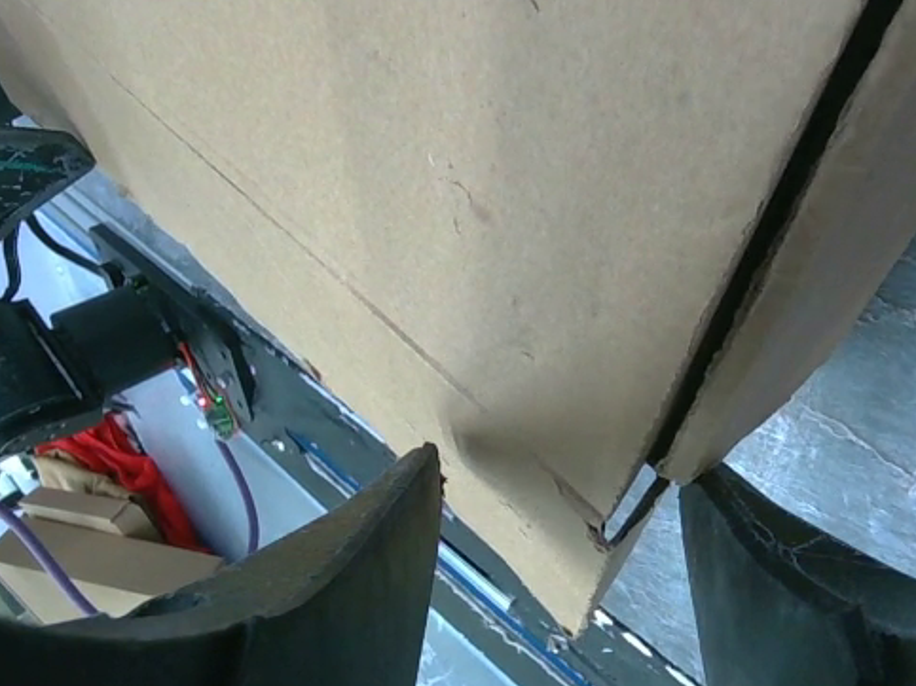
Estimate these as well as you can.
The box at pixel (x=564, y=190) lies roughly 6.9 centimeters from the fingertips.
